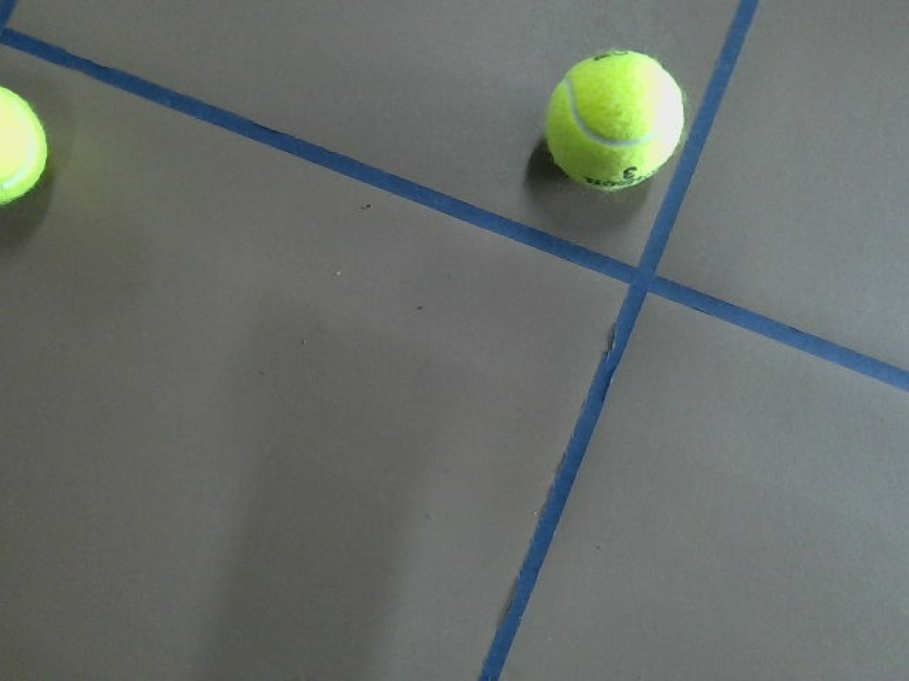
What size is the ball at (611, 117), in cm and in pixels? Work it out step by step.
True size: about 6.4 cm
Endpoints: (567, 73), (659, 165)
Size in the image = sqrt((659 - 567)^2 + (165 - 73)^2) = 130 px
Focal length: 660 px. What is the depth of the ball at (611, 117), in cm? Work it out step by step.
Distance from the camera = focal length * true size / size in the image = 660 * 6.4 / 130 = 32.5 cm
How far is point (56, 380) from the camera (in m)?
0.37
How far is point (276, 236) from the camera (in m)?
0.37
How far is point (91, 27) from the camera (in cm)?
38.1
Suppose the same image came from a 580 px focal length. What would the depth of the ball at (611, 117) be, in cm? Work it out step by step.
Distance from the camera = focal length * true size / size in the image = 580 * 6.4 / 130 = 28.6 cm
